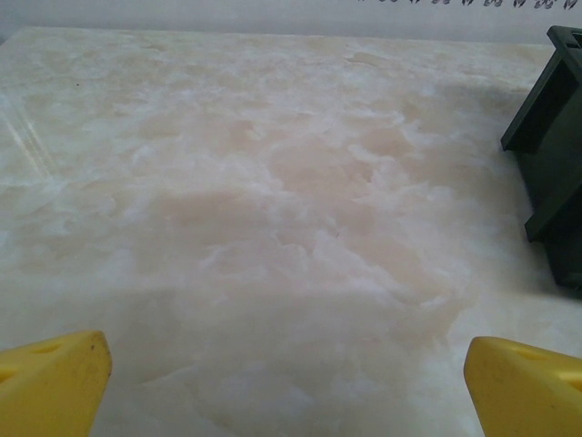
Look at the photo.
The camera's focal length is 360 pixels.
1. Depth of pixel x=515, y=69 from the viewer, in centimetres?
37.0 cm.
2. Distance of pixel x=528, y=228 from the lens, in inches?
8.4 in.
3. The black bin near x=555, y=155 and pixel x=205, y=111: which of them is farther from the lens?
Pixel x=205, y=111.
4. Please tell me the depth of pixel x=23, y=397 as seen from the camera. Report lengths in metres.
0.065 m.
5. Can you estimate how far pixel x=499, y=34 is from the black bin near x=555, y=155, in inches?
11.3 in.
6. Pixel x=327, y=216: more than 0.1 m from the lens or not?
Yes.
